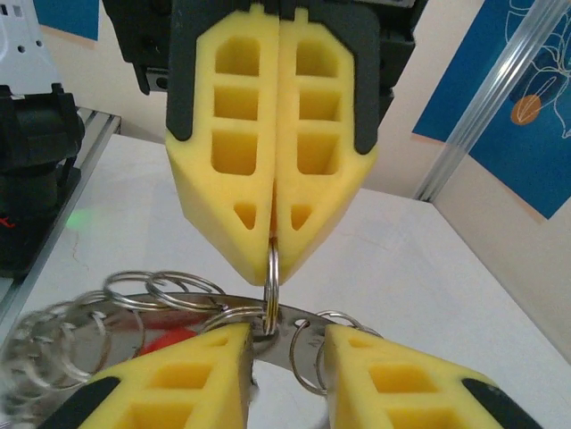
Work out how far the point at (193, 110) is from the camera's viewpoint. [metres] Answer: It's 0.079 m away.
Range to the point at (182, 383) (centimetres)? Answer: The camera is 7.3 cm from the point at (182, 383).
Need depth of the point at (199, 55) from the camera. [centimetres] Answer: Somewhere near 8.1 cm.
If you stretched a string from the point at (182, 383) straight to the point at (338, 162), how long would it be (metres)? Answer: About 0.060 m, straight-line.
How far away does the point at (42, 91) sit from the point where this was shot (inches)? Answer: It's roughly 12.7 in from the lens.
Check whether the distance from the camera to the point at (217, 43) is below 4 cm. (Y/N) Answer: N.
